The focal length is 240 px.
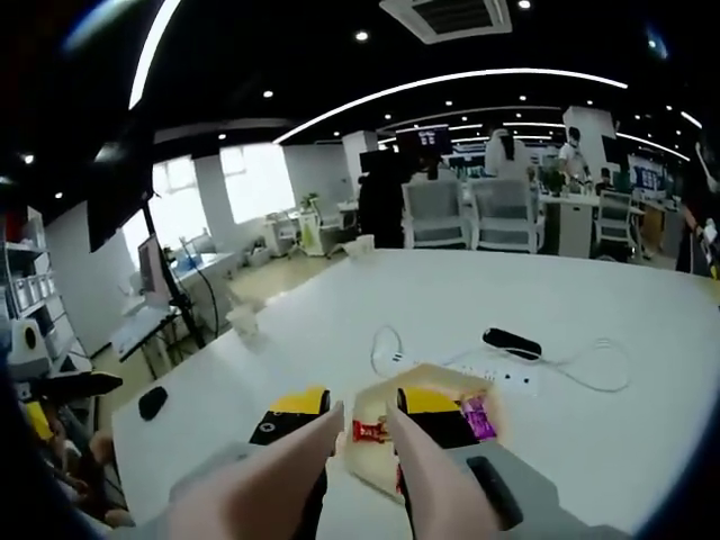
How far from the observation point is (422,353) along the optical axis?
0.402 metres

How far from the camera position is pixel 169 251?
80.04 inches

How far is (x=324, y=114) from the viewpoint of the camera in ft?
11.562

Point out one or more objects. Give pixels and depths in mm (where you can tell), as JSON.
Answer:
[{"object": "container", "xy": [371, 464], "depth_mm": 223}, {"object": "white power strip", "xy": [495, 377]}, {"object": "red candy", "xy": [369, 430], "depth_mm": 255}]

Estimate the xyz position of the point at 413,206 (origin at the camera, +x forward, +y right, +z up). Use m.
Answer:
(1.731, 0.381, 0.554)

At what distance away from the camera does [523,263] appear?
2.081ft

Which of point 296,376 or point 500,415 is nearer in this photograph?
point 500,415

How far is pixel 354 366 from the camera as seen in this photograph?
16.04 inches

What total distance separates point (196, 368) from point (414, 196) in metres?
1.705

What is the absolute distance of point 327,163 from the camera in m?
5.726

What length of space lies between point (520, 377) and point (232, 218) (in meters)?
5.014

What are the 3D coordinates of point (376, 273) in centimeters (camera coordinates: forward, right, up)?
(79.0, 4.3, 1.7)

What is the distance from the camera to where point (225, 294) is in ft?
6.539

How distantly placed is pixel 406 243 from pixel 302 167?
14.792 feet

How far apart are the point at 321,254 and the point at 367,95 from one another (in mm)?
2830

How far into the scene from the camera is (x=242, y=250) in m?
4.410

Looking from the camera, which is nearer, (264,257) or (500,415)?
(500,415)

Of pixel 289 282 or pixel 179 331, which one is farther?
pixel 289 282
